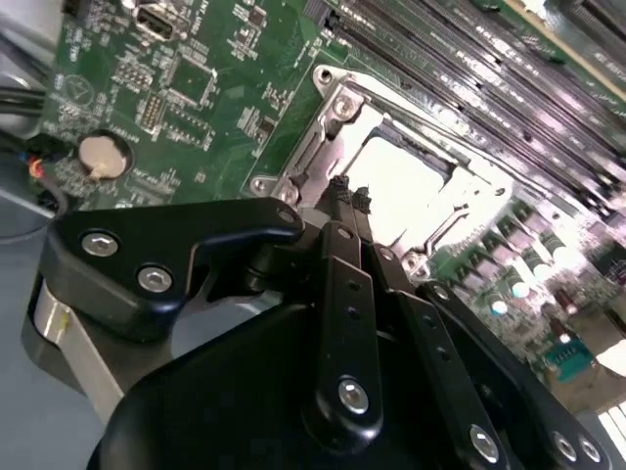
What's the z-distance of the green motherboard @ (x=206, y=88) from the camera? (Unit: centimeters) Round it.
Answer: It's about 16 centimeters away.
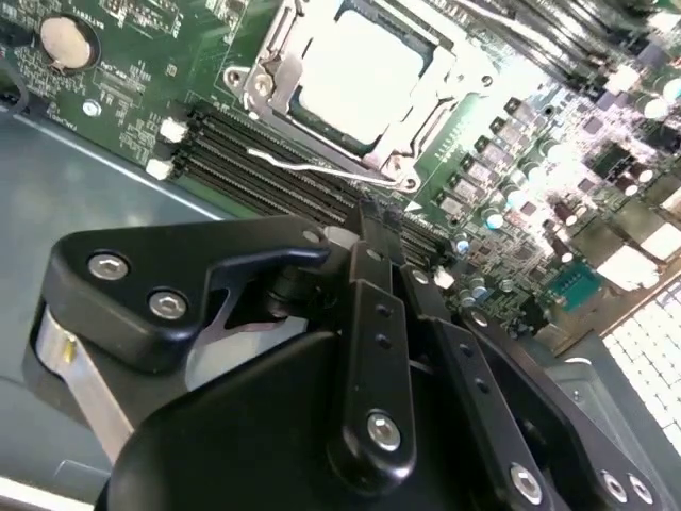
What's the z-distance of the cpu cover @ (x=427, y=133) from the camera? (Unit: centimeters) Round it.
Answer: It's about 19 centimeters away.
